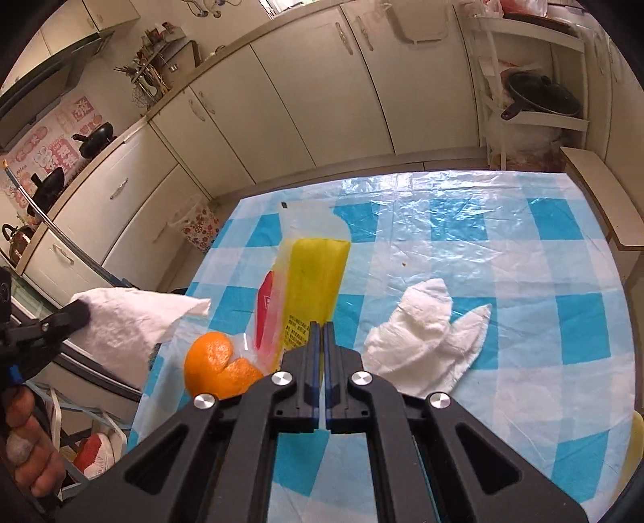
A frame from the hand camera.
**Question:** Could you estimate how far the checked tablecloth at (523, 250) is from the camera, in cm? Number only.
**Answer:** 16.3

**Question:** How do point (327, 272) and point (174, 223) compare, which is closer to the camera?
**Answer:** point (327, 272)

**Question:** Between point (156, 329) and point (387, 197), which is nearer the lens?
**Answer:** point (156, 329)

**Question:** Estimate the distance from the camera to point (156, 300). Use cm. Number only.
**Answer:** 13.9

